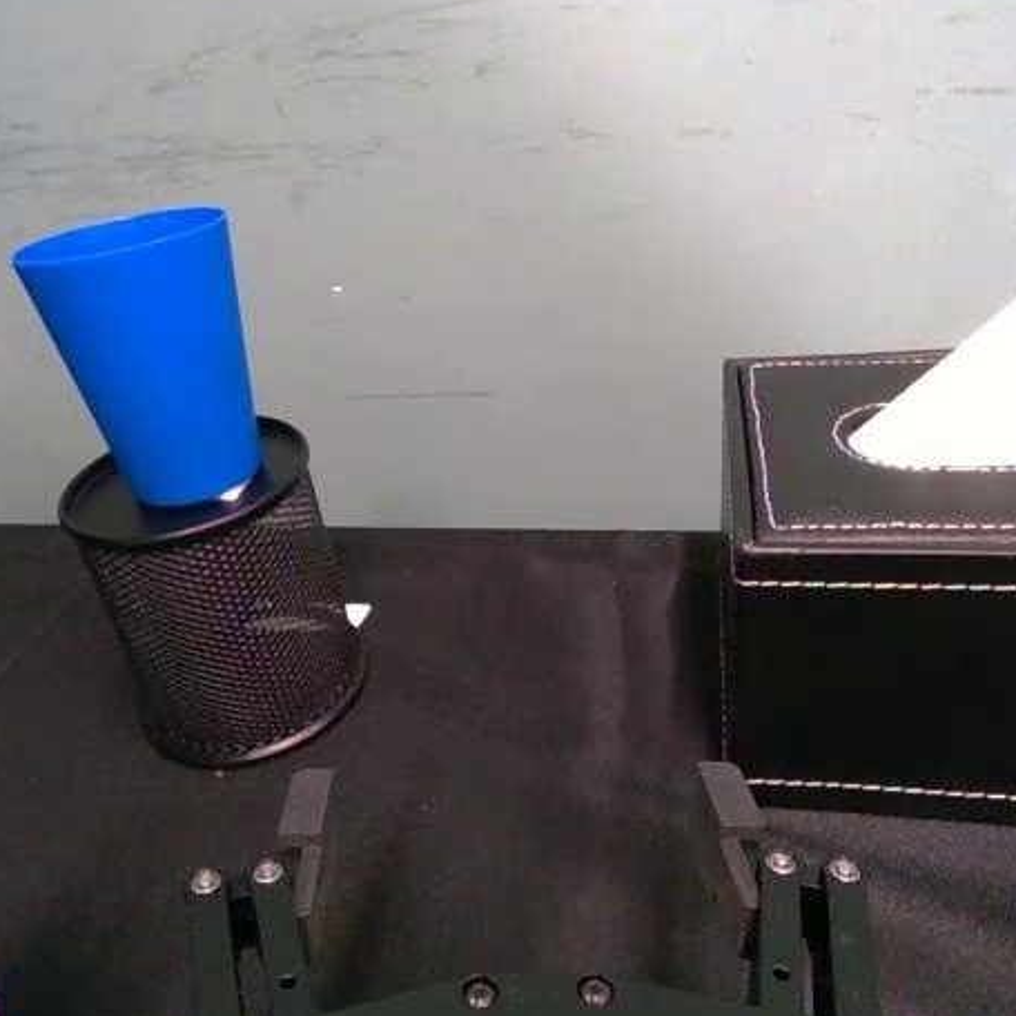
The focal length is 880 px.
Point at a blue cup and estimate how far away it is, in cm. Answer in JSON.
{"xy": [137, 304], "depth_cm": 23.9}
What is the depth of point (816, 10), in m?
0.497
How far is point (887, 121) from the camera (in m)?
0.517
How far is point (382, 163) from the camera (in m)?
0.608
